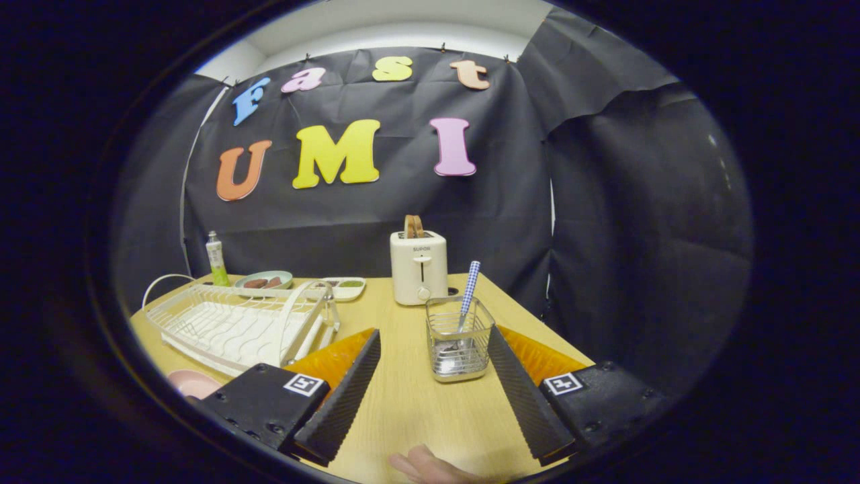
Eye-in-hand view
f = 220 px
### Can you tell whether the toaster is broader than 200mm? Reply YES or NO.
NO

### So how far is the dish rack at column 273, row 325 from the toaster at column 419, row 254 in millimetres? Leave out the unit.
355

